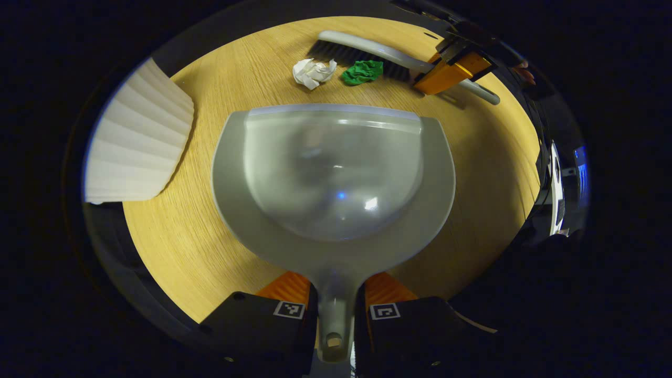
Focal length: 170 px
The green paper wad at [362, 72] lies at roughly 5.2 inches from the camera.
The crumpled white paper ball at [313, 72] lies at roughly 4.6 inches from the camera.
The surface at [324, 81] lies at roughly 5.6 inches from the camera.
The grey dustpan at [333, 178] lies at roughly 5.6 inches from the camera.
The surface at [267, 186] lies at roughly 5.5 inches from the camera.
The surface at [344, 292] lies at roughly 3.5 inches from the camera.
